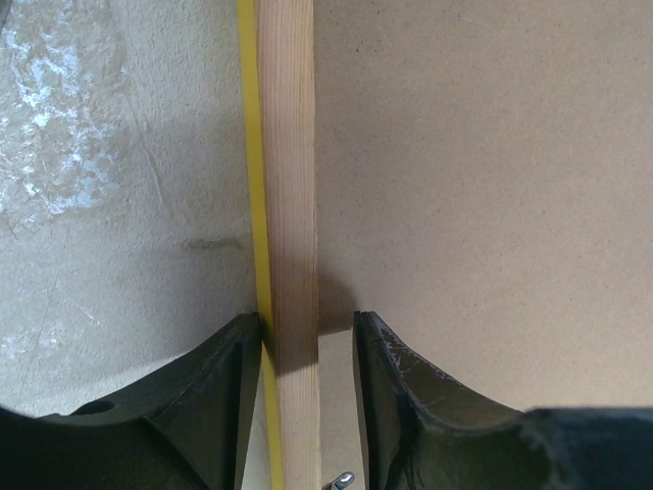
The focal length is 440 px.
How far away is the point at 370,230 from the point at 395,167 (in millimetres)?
24

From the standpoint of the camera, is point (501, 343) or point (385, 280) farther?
point (501, 343)

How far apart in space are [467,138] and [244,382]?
0.116 meters

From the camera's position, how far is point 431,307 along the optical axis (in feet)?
0.601

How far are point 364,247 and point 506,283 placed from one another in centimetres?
7.6

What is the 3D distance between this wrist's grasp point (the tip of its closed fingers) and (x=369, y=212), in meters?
0.045

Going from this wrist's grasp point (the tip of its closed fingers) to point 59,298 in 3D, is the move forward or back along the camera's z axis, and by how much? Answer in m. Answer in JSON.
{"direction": "back", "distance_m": 0.022}

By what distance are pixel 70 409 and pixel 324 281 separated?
9.2 cm

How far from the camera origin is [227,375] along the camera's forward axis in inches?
3.89

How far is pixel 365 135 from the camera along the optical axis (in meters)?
0.148

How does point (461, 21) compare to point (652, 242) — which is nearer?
point (461, 21)

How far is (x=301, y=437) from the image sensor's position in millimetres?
172

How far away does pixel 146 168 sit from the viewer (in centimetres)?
12.3

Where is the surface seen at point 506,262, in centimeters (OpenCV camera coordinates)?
(7.9, 0.8, 19.1)

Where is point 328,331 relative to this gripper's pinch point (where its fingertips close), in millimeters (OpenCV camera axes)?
(7, 7, 20)

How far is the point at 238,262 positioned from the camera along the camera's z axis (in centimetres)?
14.2

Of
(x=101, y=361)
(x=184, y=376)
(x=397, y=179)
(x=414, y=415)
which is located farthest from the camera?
(x=397, y=179)

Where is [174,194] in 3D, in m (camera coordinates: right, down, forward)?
(-0.044, -0.015, 0.128)

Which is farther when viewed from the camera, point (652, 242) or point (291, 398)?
point (652, 242)

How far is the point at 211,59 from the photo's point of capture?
0.394 ft

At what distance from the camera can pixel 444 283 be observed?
0.596ft

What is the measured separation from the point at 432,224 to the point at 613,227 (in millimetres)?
103

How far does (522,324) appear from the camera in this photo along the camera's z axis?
0.208 metres

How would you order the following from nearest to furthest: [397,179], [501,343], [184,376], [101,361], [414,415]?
[414,415], [184,376], [101,361], [397,179], [501,343]

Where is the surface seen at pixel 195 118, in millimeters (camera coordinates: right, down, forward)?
(-37, -35, 123)

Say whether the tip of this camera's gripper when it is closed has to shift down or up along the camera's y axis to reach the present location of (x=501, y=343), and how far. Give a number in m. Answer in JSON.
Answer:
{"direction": "down", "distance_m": 0.020}
